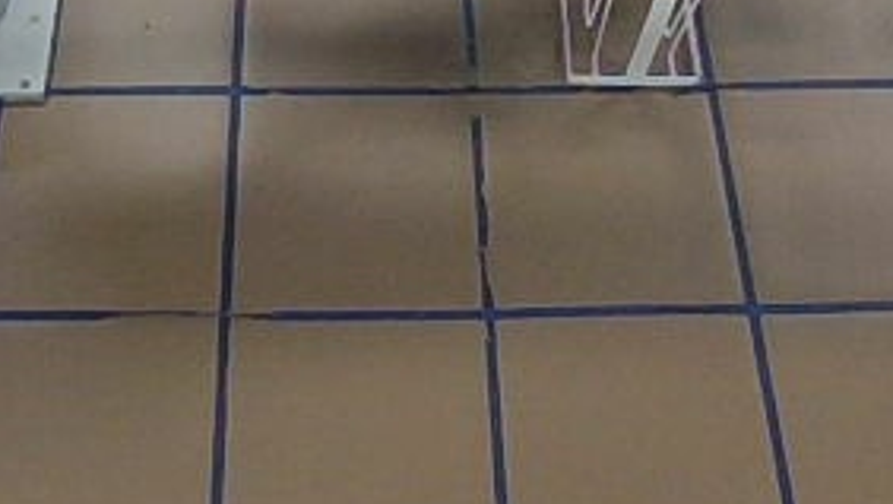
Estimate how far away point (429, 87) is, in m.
1.183
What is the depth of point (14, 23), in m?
1.209
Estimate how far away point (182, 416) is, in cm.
101.6
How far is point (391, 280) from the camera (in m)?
1.079
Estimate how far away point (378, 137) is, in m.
1.153
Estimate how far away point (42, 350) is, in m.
1.049
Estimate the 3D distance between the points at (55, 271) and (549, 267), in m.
0.458
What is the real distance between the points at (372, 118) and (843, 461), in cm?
52.3
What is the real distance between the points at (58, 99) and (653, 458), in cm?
66.0
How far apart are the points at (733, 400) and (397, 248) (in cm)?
32.5
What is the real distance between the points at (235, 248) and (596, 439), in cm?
36.5
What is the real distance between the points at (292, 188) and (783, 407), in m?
0.483
